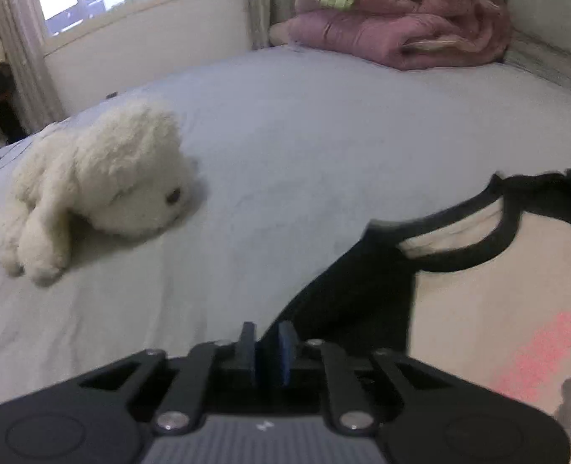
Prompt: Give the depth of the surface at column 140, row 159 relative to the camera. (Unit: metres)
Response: 0.24 m

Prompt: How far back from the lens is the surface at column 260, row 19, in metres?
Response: 1.72 m

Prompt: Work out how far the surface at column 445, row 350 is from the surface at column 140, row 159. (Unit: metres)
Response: 0.26 m

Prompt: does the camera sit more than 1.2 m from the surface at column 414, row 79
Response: no

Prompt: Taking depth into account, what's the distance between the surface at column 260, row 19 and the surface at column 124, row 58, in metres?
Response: 0.96 m

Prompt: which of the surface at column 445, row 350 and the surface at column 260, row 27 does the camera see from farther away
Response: the surface at column 260, row 27

